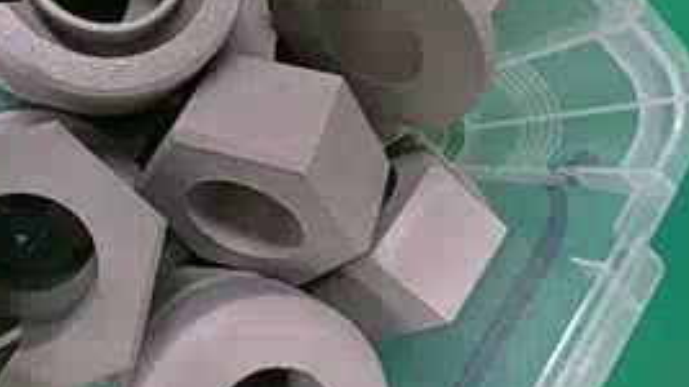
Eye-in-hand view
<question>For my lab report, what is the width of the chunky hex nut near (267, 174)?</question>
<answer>about 8.4 cm</answer>
